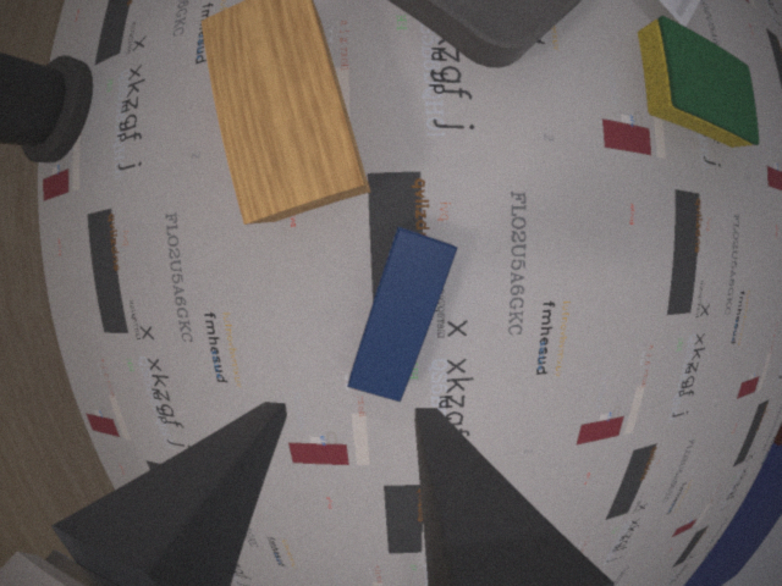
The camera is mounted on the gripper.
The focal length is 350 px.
> I need the approach-axis distance from the fingertips to the spot at pixel x=203, y=239.
4.2 inches or so.
> gap between jaw tips and the spot at pixel x=749, y=127?
Something like 12.7 inches.
> how much do we translate the arm in the plane normal to the approach direction to target the block @ x=401, y=314
0.7 inches right and 0.3 inches up to line up with the block @ x=401, y=314.
> Which way is the block @ x=280, y=110 from the fingertips, left or right, and how far?
Should be 1.4 inches left.
> To grab the sponge @ x=698, y=84, do I steer left or right?
Right, no doubt.
> fingertips to the spot at pixel x=624, y=376 under 4.1 inches?
no
> For the next grasp on the spot at pixel x=203, y=239, shift left or shift right?
Looks like left.
> Would the gripper still be short of the block @ x=280, y=110 after advancing 1.3 inches in the direction it points?
yes
